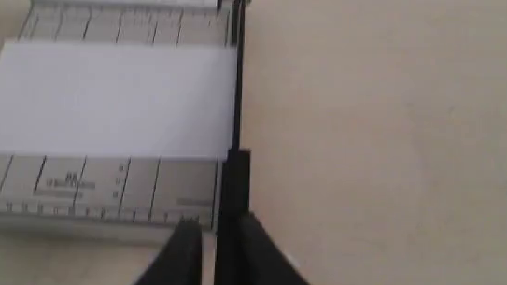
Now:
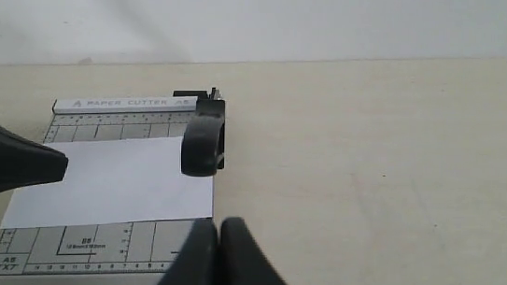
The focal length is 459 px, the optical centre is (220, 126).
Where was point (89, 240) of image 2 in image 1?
[74, 177]
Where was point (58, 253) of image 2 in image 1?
[35, 191]
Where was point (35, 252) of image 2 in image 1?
[6, 187]
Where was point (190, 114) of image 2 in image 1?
[208, 14]
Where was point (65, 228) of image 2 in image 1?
[45, 159]
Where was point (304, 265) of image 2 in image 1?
[335, 221]
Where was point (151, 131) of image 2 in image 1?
[156, 34]
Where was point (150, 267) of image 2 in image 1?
[150, 217]
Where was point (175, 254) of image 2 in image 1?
[180, 204]
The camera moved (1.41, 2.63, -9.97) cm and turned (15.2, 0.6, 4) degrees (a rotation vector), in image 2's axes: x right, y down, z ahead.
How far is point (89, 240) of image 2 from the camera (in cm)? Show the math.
In image 1: (74, 177)
Lens distortion: small
Without the rotation = (74, 177) rotated by (-15.2, -0.6, -4) degrees = (67, 319)
Disparity in y = 319 - 240 = 79 px
Pixels from centre = 319 - 126 = 193 px
Depth = (focal length * move down - pixels from centre * move ahead) / disparity = (459 * 2.63 - 193 * (-9.97)) / 79 = (1207.17 - (-1924.21)) / 79 = 3131.38 / 79 = 39.6 cm
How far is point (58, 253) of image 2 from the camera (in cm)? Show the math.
In image 1: (35, 191)
Lens distortion: small
Without the rotation = (35, 191) rotated by (-15.2, -0.6, -4) degrees = (24, 338)
Disparity in y = 338 - 253 = 85 px
Pixels from centre = 338 - 126 = 212 px
Depth = (focal length * move down - pixels from centre * move ahead) / disparity = (459 * 2.63 - 212 * (-9.97)) / 85 = (1207.17 - (-2113.64)) / 85 = 3320.81 / 85 = 39.1 cm
